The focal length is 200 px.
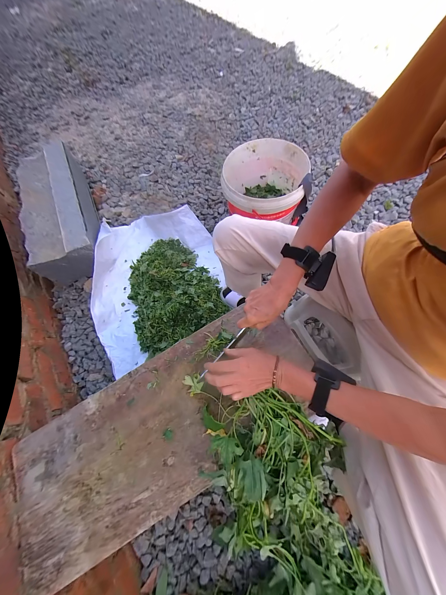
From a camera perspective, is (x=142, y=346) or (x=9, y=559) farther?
(x=142, y=346)

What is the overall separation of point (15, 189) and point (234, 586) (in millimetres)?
2141

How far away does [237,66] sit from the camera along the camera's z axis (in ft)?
5.340

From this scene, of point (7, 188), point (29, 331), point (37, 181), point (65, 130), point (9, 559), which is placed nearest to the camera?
point (9, 559)

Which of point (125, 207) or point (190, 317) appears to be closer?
point (190, 317)

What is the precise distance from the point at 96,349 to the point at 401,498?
0.998 m

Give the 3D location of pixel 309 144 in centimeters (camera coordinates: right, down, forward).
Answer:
(54.0, -95.6, 124.0)

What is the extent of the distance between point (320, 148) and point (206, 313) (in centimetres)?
124.9

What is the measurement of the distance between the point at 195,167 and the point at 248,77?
1.054 metres

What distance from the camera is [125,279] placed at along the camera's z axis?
37.46 inches

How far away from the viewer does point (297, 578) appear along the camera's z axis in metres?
0.508

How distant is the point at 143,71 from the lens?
5.501 feet

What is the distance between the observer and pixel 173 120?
56.53 inches

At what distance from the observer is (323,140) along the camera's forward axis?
48.87 inches

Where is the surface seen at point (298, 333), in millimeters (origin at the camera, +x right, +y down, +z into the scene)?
(276, 130, 728)

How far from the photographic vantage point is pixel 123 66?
1.745 m

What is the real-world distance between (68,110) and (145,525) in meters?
2.527

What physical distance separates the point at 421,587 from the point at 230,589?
23.90 inches

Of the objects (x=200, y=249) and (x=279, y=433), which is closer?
(x=279, y=433)

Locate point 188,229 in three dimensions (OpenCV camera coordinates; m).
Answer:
(-0.163, -0.321, 0.944)

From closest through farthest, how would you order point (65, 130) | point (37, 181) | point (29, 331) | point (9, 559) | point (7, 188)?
point (9, 559) → point (29, 331) → point (37, 181) → point (7, 188) → point (65, 130)

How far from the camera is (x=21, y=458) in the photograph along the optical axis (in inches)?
19.03

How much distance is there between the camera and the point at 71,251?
772 mm
